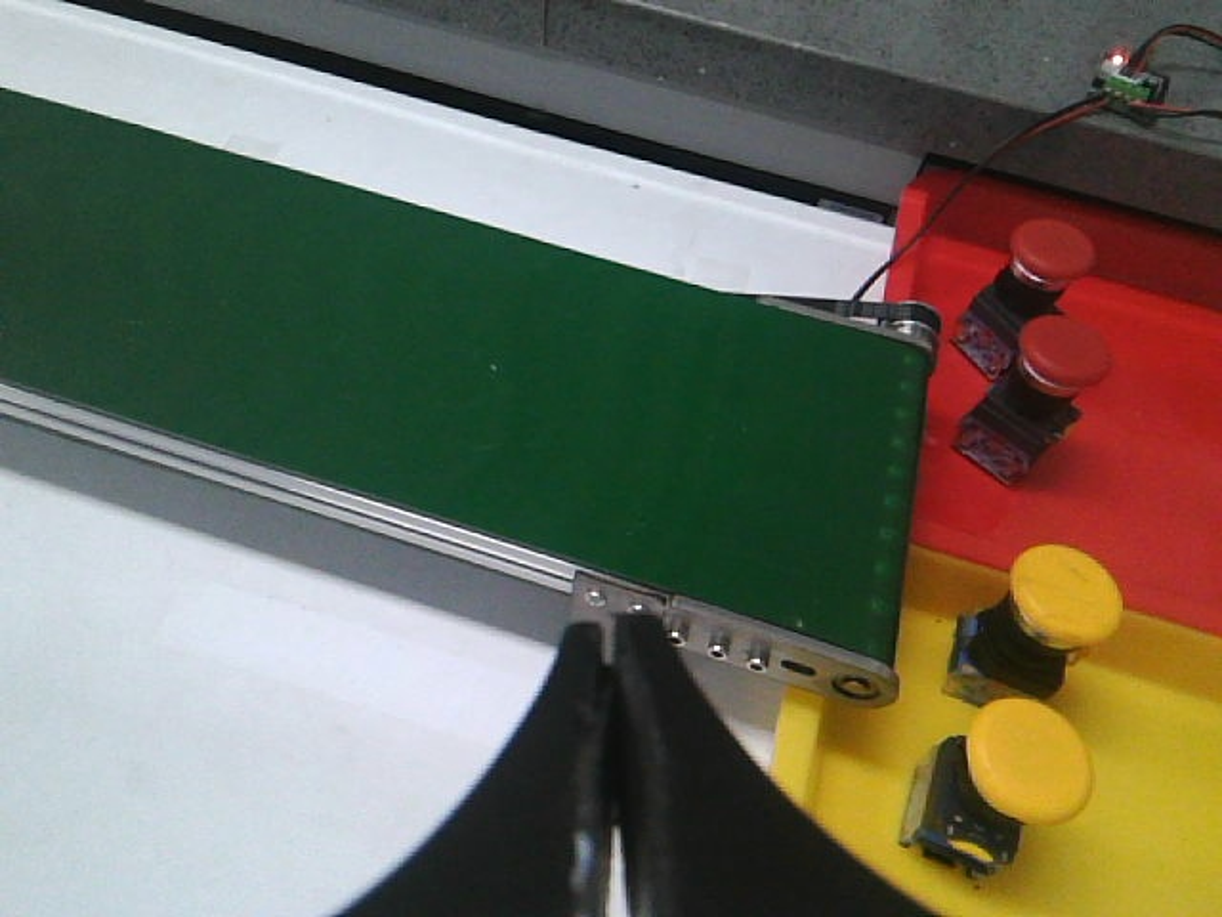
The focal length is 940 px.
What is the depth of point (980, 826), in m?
0.307
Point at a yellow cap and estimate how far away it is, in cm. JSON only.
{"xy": [1028, 759], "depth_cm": 28.7}
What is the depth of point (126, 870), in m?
0.318
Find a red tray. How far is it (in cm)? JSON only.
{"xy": [1127, 491], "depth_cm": 44.5}
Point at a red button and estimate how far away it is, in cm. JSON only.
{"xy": [1066, 358], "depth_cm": 38.9}
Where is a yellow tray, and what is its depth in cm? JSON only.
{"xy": [1142, 698], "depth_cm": 38.3}
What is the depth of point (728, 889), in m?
0.062
